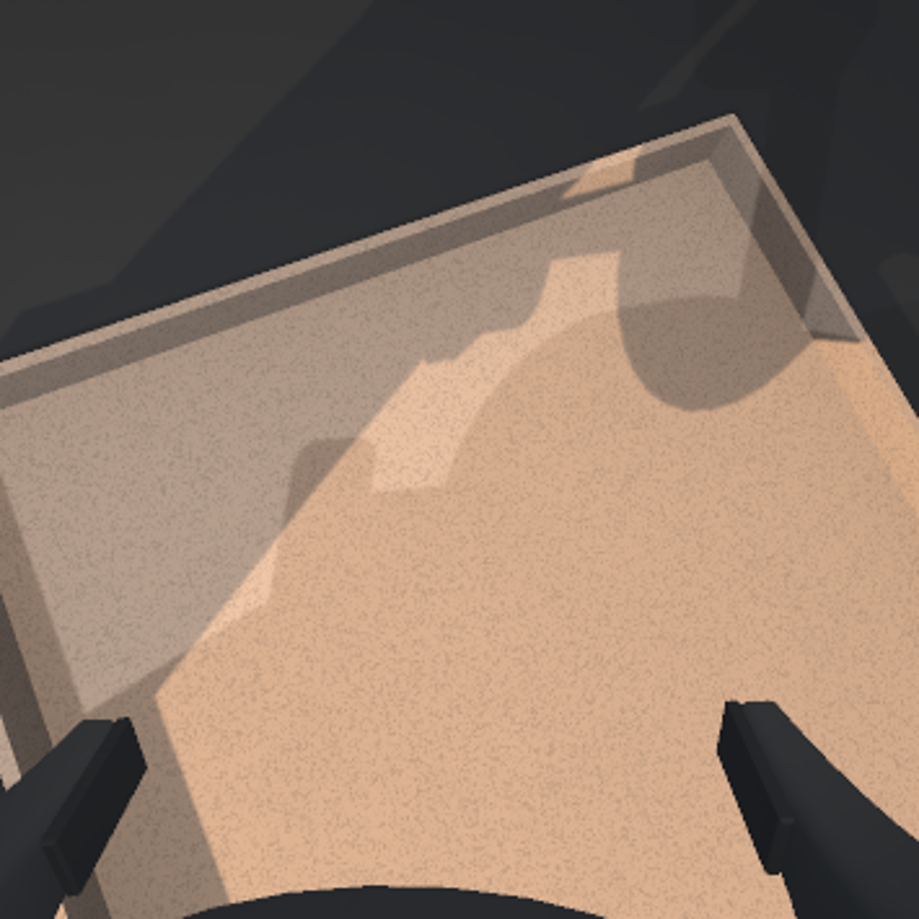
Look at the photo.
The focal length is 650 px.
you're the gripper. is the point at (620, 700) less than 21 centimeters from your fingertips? yep
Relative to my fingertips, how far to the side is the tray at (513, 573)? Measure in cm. 1.9 centimeters right
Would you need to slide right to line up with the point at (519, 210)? yep
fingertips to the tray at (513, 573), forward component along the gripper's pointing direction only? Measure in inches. about 2.9 inches
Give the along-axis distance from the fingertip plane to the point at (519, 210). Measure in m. about 0.139 meters
